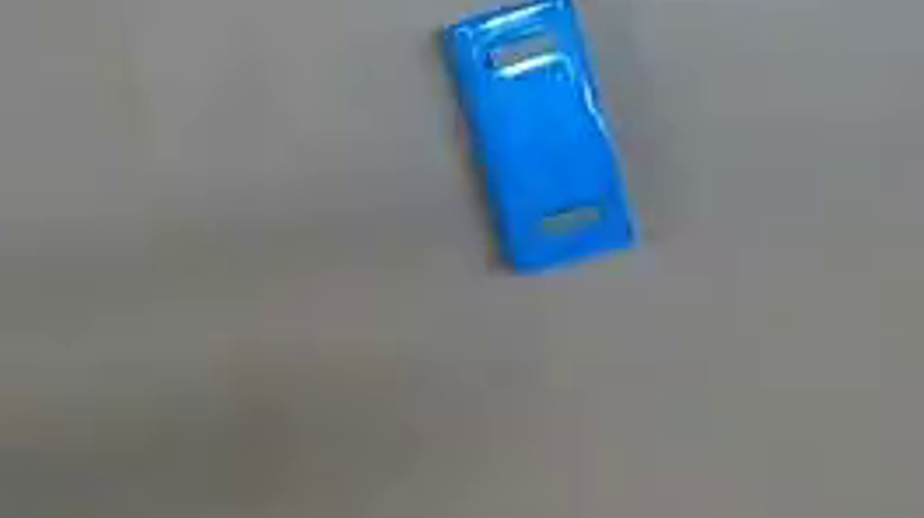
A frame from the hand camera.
As far as I can tell, the blue eraser @ column 519, row 61 is 552 mm from the camera.
Taking its longest dimension, the blue eraser @ column 519, row 61 measures about 106 mm.
Width-wise, the blue eraser @ column 519, row 61 comes in at 53 mm.
